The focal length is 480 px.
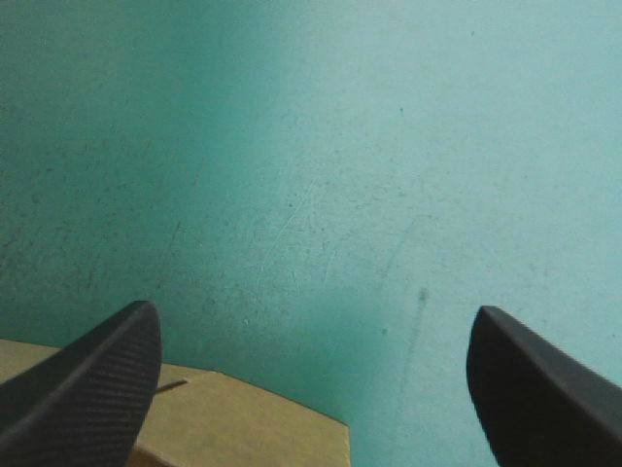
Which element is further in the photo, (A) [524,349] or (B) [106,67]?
(B) [106,67]

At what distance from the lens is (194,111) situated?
0.393m

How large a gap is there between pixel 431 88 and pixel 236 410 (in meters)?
0.277

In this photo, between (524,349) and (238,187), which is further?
(238,187)

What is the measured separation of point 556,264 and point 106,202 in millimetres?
344

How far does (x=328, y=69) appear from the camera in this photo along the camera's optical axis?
0.394 m

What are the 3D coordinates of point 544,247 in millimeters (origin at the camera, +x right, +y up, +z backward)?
(172, -27, -354)

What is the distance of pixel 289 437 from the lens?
25.9cm

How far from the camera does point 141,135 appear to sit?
15.41 inches

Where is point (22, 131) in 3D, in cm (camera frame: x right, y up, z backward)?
(-23.5, 6.5, -39.7)

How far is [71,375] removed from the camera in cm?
8.4

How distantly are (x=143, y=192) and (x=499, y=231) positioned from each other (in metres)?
0.275

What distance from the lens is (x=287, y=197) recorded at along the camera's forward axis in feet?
1.228

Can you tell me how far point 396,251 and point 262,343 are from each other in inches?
4.72

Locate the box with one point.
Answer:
(244, 423)

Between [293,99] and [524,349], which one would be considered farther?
[293,99]

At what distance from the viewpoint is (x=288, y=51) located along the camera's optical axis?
399mm

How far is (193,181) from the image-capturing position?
38.1 cm
